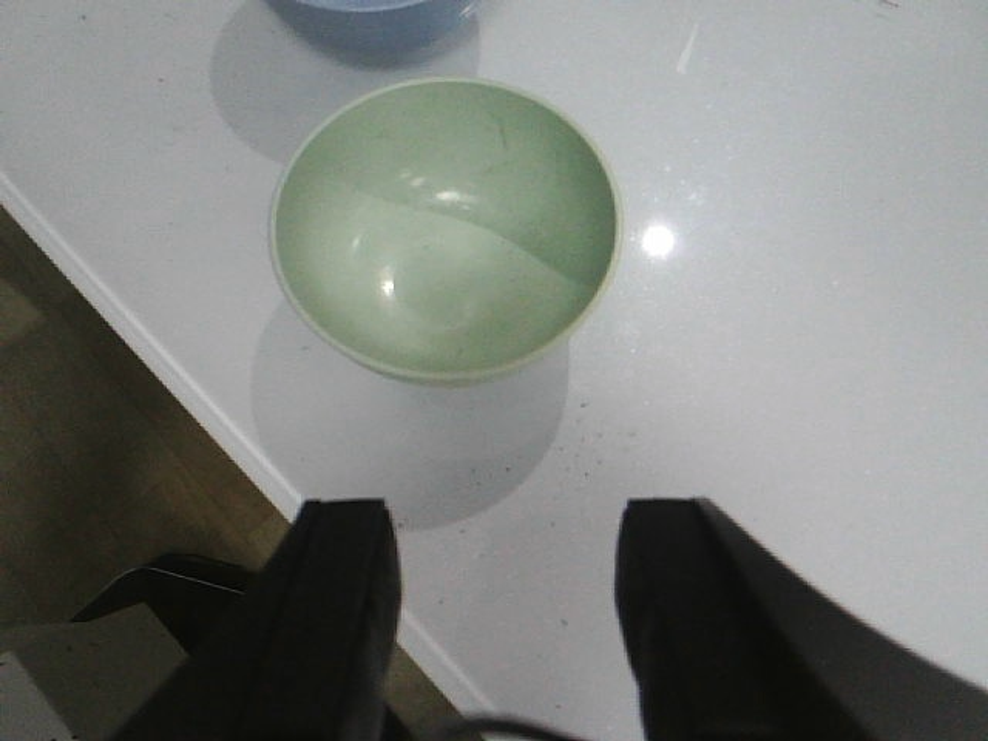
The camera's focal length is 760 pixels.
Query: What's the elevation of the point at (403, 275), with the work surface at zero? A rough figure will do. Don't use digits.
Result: nineteen millimetres
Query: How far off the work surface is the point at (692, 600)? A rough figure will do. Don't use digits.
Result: two hundred seventeen millimetres
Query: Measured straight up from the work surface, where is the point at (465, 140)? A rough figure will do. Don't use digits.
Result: forty-two millimetres
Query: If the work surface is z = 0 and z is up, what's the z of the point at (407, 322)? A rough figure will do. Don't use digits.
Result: fifteen millimetres
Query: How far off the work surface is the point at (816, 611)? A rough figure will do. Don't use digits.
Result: two hundred twenty-five millimetres
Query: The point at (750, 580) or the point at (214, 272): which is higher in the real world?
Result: the point at (750, 580)
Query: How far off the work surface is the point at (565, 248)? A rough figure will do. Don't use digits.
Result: thirty-five millimetres
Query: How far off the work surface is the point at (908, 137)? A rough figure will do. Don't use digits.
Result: zero millimetres
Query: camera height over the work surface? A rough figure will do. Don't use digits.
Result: three hundred ten millimetres
